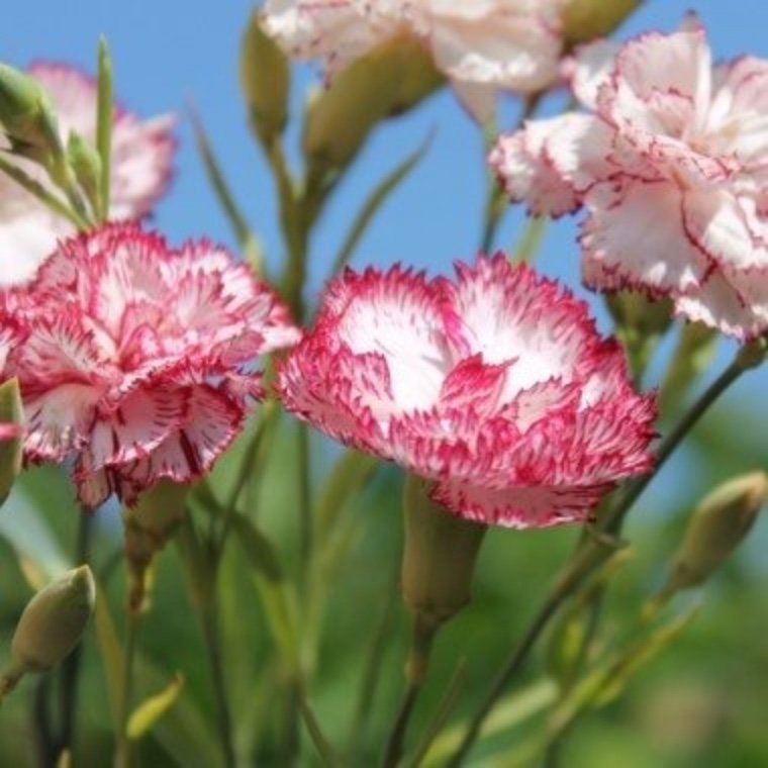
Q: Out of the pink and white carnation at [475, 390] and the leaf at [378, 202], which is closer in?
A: pink and white carnation
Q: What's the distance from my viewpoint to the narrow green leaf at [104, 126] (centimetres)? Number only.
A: 46.8
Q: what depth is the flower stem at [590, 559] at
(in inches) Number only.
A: 18.7
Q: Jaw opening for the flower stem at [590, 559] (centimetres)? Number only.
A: 0.3
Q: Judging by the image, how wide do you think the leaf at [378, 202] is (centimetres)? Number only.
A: 0.3
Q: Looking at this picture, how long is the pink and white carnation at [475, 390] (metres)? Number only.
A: 0.045
